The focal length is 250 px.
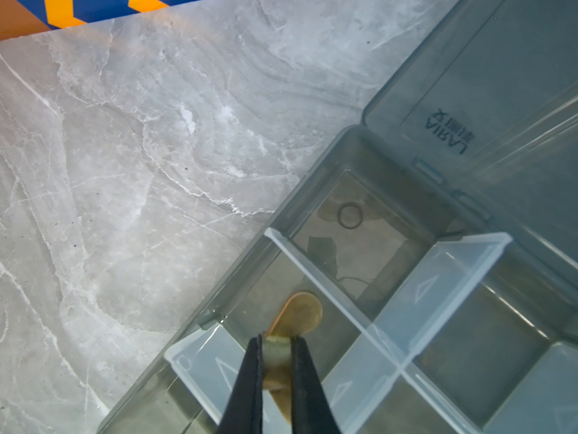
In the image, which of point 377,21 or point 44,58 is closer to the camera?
point 377,21

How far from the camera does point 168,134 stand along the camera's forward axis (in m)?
0.186

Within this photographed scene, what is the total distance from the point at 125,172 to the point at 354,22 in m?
0.202

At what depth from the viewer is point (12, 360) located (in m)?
0.181

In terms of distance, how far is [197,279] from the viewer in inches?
6.72

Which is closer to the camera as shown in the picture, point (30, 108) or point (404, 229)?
point (404, 229)

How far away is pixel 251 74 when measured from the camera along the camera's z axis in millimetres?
183

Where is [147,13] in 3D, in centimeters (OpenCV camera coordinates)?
(-12.3, -16.4, 20.3)

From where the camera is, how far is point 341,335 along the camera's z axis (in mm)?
152

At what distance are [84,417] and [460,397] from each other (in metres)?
0.242

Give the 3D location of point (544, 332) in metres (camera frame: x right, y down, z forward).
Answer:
(0.137, 0.058, 0.141)

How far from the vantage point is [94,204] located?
18.7 centimetres

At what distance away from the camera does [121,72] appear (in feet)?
0.652

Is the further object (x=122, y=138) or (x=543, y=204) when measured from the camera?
(x=122, y=138)

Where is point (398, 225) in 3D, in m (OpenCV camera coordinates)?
(0.067, 0.005, 0.157)

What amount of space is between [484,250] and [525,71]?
131 mm

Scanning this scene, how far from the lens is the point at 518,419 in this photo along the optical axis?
129mm

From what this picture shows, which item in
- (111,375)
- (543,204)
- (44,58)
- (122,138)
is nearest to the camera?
(543,204)

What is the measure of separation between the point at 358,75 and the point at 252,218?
12.0 cm

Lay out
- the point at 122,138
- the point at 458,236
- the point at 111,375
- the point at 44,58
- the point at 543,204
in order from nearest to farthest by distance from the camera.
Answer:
1. the point at 458,236
2. the point at 543,204
3. the point at 111,375
4. the point at 122,138
5. the point at 44,58

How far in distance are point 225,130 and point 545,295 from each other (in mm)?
197

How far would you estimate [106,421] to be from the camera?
0.118 meters

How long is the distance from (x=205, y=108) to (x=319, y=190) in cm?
10.7
